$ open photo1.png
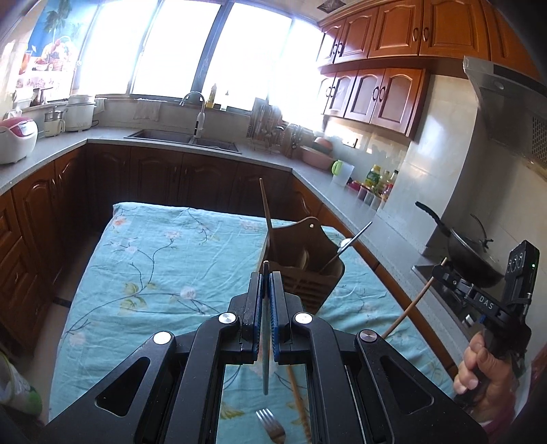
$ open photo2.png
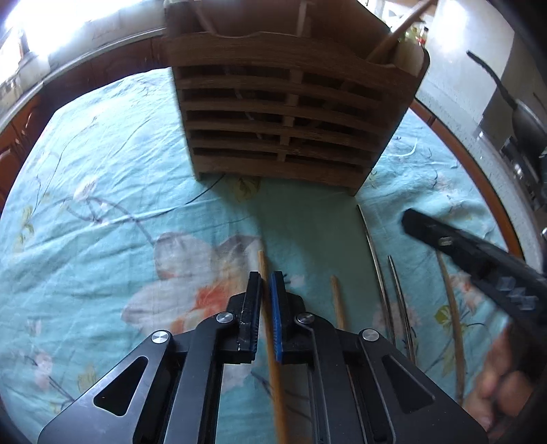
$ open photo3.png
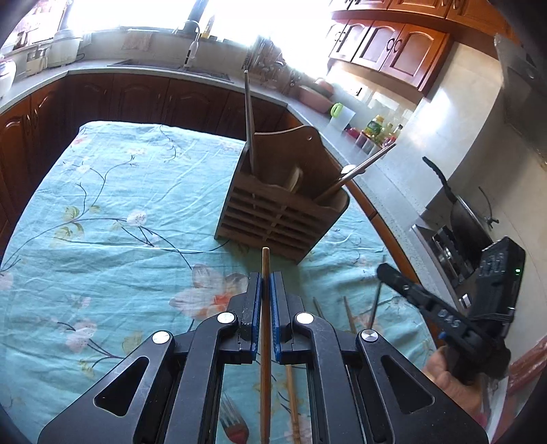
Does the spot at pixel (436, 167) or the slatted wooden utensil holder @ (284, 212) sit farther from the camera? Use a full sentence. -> Between the spot at pixel (436, 167) and the slatted wooden utensil holder @ (284, 212), the one lying at greater depth is the spot at pixel (436, 167).
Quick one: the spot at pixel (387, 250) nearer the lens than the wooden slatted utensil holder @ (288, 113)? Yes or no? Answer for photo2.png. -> No.
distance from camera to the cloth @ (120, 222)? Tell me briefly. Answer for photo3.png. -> The camera sees the cloth @ (120, 222) at a depth of 24.6cm.
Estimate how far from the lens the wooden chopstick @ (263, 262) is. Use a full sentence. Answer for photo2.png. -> As far as I can tell, the wooden chopstick @ (263, 262) is 13.3cm from the camera.
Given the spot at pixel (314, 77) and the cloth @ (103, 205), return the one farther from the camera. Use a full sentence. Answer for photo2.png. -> Comparing the cloth @ (103, 205) and the spot at pixel (314, 77), the more distant object is the cloth @ (103, 205).
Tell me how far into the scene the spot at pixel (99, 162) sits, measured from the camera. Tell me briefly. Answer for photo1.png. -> The spot at pixel (99, 162) is at a depth of 101.4cm.
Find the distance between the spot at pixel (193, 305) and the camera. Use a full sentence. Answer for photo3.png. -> The spot at pixel (193, 305) appears at a camera distance of 22.0cm.
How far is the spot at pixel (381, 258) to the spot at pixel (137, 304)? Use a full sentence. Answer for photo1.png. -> The segment joining the spot at pixel (381, 258) and the spot at pixel (137, 304) has a length of 70.1cm.
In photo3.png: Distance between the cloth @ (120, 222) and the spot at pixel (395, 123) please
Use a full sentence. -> The straight-line distance between the cloth @ (120, 222) and the spot at pixel (395, 123) is 141.1cm.
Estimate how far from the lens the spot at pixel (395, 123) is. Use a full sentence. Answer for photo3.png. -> The z-distance from the camera to the spot at pixel (395, 123) is 100.5cm.
